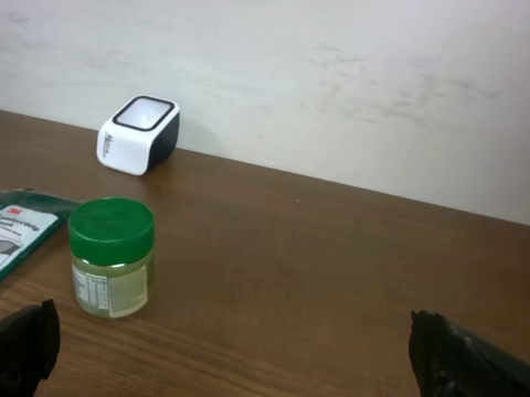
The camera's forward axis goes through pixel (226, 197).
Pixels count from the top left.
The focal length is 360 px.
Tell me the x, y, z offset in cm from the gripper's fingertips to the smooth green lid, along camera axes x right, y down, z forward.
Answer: -8.9, -1.4, 18.3
